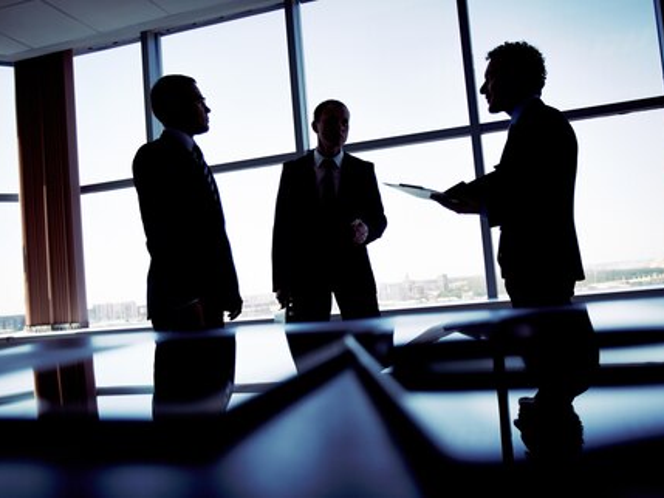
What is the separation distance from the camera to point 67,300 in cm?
531

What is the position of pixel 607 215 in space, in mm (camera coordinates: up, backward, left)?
(262, -3904, -2175)

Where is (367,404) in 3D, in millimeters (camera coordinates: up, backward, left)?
(-67, -217, -16)

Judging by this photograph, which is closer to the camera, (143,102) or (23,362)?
(23,362)

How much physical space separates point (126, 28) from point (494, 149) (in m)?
3.69

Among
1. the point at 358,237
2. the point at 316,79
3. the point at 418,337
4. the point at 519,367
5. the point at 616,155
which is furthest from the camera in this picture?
the point at 316,79

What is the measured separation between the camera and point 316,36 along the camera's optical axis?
4.73 meters

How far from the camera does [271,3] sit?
4.79 m

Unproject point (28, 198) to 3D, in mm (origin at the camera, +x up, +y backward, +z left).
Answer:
(518, -5373, 3118)

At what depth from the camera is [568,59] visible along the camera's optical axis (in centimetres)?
406

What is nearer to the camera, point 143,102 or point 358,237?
point 358,237

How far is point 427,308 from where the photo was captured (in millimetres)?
4175

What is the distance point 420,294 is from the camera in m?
4.54

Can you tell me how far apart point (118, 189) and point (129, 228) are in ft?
1.33

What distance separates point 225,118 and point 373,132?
150 centimetres

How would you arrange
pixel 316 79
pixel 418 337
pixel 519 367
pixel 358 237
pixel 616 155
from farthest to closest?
pixel 316 79
pixel 616 155
pixel 358 237
pixel 418 337
pixel 519 367

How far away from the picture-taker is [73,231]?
532 centimetres

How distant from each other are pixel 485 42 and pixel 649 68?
131 cm

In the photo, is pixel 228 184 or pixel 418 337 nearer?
pixel 418 337

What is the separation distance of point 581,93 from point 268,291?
10.6ft

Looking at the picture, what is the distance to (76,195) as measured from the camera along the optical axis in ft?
17.6

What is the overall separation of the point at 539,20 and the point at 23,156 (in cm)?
516

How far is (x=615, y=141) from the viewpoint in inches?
156
